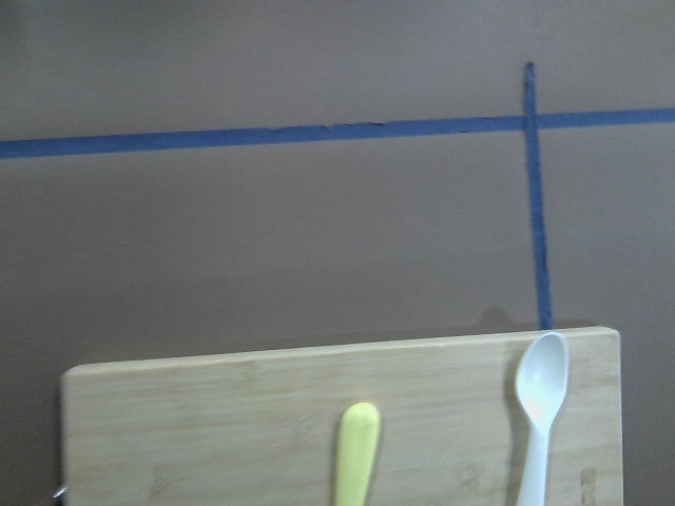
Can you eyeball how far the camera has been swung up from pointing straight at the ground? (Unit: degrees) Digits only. 9
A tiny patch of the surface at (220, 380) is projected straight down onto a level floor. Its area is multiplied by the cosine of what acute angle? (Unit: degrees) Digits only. 1
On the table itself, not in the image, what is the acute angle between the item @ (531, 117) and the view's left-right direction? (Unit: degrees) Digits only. 85
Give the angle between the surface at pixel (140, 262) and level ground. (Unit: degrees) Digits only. 0
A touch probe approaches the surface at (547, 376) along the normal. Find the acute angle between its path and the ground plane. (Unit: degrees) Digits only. 83
